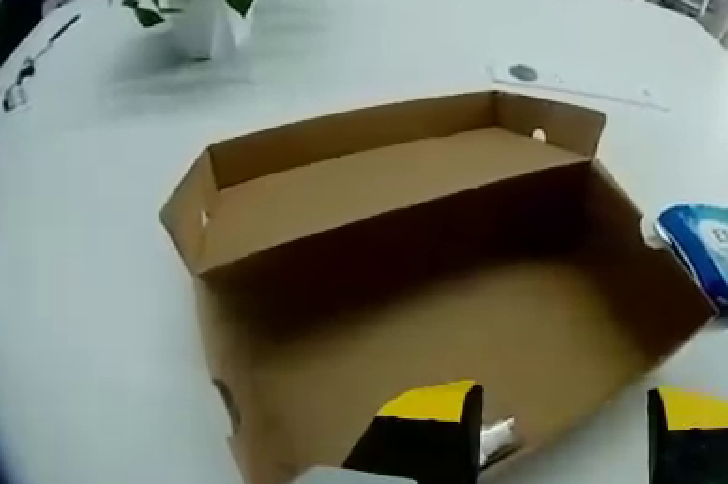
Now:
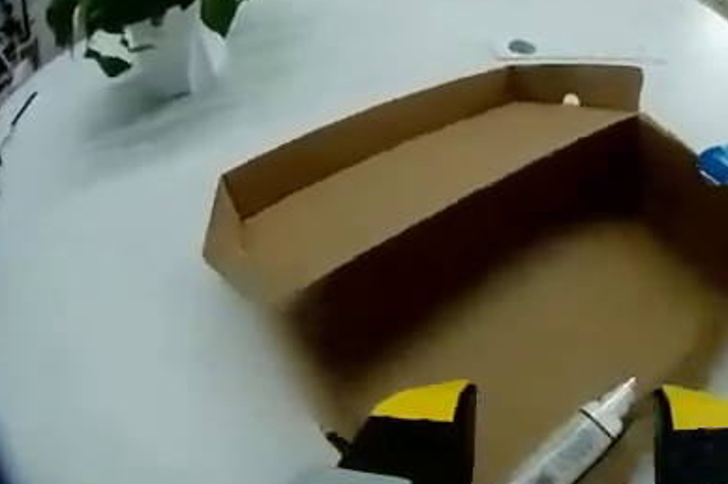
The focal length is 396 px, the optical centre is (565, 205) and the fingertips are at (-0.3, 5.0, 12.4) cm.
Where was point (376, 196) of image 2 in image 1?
[329, 193]
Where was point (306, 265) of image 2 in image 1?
[243, 243]
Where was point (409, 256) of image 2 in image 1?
[340, 254]
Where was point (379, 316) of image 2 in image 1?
[306, 303]
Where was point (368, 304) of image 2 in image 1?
[294, 290]
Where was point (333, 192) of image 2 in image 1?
[302, 179]
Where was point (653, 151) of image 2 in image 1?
[600, 199]
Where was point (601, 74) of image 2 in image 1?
[571, 114]
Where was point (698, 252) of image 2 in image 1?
[627, 310]
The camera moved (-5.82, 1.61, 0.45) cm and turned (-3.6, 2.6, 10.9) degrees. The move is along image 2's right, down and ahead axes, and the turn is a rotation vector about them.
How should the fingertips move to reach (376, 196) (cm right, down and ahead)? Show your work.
In image 1: (329, 193)
Lens distortion: too large to triangulate
Estimated depth ≈ 22.6 cm
Right of the camera ≈ -11.8 cm
Down from the camera ≈ -0.6 cm
Offset = (right, down, depth) - fingertips = (-11.8, -0.6, 22.6) - (-0.3, 5.0, 12.4) = (-11.5, -5.6, 10.2) cm
If I closed now, would that point be between the fingertips? no
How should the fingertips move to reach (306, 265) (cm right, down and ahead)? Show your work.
In image 1: (243, 243)
Lens distortion: too large to triangulate
Estimated depth ≈ 16.2 cm
Right of the camera ≈ -12.6 cm
Down from the camera ≈ 2.9 cm
Offset = (right, down, depth) - fingertips = (-12.6, 2.9, 16.2) - (-0.3, 5.0, 12.4) = (-12.3, -2.1, 3.8) cm
If I closed now, would that point be between the fingertips? no
